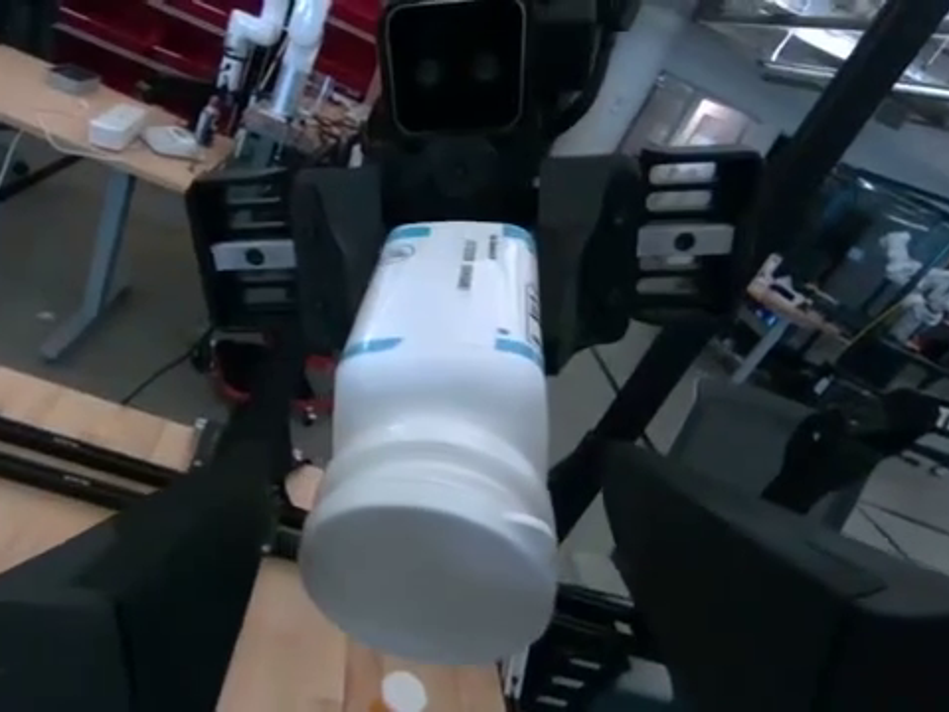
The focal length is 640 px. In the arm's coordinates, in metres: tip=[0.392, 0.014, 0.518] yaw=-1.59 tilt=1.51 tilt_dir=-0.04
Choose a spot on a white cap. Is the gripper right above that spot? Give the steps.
White cap: at (431, 534)
Spot straight below the gripper: (445, 473)
Offset right in the picture ~ -0.005 m
Offset up in the picture ~ -0.019 m
Picture right, in the arm's axes = (cos(yaw), sin(yaw)) = (cos(-1.59), sin(-1.59)) = (-0.019, -1.000)
Picture up, in the arm's axes = (-sin(yaw), cos(yaw)) = (1.000, -0.019)
Move = offset right * picture right + offset up * picture up = -0.005 * (-0.019, -1.000) + (-0.019) * (1.000, -0.019) = (-0.019, 0.005) m
New position = tip + move = (0.392, 0.014) + (-0.019, 0.005) = (0.373, 0.019) m
Length of the move = sqrt((-0.019)**2 + 0.005**2) = 0.01965 m
Lined up (within 0.02 m)? 0.01965 < 0.02, so yes
